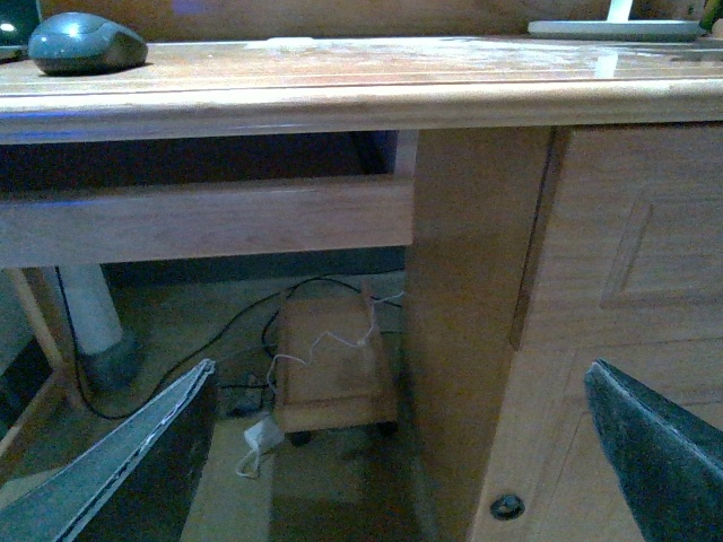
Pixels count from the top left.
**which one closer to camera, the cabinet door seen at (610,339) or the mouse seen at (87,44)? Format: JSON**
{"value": "mouse"}

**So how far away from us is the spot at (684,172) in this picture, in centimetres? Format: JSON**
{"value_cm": 32.7}

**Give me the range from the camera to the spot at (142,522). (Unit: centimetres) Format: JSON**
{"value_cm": 7.3}

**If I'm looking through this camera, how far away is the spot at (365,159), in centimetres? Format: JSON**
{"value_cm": 31.5}

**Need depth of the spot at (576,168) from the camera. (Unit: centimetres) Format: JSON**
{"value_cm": 31.9}

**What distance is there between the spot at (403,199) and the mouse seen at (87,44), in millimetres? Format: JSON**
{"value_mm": 257}

